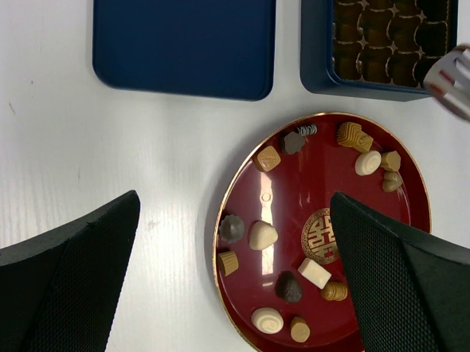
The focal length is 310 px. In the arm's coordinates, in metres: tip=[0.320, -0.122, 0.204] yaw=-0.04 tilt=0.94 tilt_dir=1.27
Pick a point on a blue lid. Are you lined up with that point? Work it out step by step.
Blue lid: at (186, 31)
Going straight down, the gripper lands at: (176, 183)
Offset right in the image ≈ 0.010 m
Offset up in the image ≈ 0.161 m
Image right, in the arm's axes = (cos(yaw), sin(yaw)) = (cos(-0.04), sin(-0.04)) = (0.999, -0.040)
Image up, in the arm's axes = (-sin(yaw), cos(yaw)) = (0.040, 0.999)
Move = offset right × image right + offset up × image up = 0.010 × (0.999, -0.040) + 0.161 × (0.040, 0.999) = (0.016, 0.160) m
Target = tip + move = (0.320, -0.122) + (0.016, 0.160) = (0.336, 0.038) m
Length of the move = √(0.016² + 0.160²) = 0.161 m
Lined up (within 0.02 m)? 0.161 ≥ 0.02, so no
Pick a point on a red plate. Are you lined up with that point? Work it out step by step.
Red plate: at (289, 197)
Going straight down, the gripper lands at: (176, 183)
Offset right in the image ≈ 0.132 m
Offset up in the image ≈ -0.019 m
Image right, in the arm's axes = (cos(yaw), sin(yaw)) = (cos(-0.04), sin(-0.04)) = (0.999, -0.040)
Image up, in the arm's axes = (-sin(yaw), cos(yaw)) = (0.040, 0.999)
Move = offset right × image right + offset up × image up = 0.132 × (0.999, -0.040) + (-0.019) × (0.040, 0.999) = (0.131, -0.024) m
Target = tip + move = (0.320, -0.122) + (0.131, -0.024) = (0.451, -0.146) m
Length of the move = √(0.131² + (-0.024)²) = 0.133 m
Lined up (within 0.02 m)? 0.133 ≥ 0.02, so no
